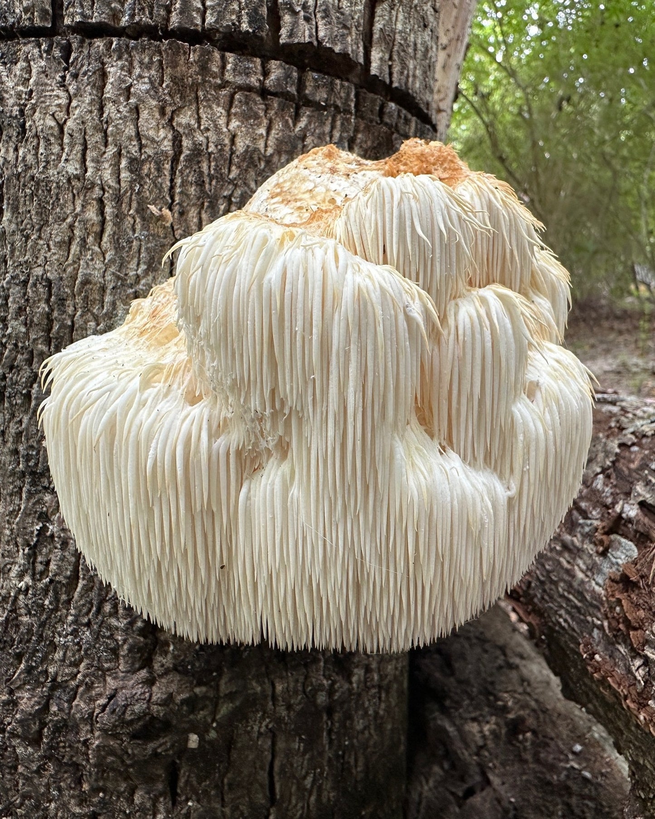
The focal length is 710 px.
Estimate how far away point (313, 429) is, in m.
0.29
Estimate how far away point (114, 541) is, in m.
0.32
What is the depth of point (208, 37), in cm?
41.4
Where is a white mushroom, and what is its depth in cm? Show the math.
Location: (328, 410)
Endpoints: (91, 562), (557, 267)
Span in the image = √((557 − 91)² + (562 − 267)²) = 552 px
Actual span ≈ 24.0 cm
Depth = focal length × actual span ÷ span in the image = 710 × 24.0 ÷ 552 = 30.9 cm
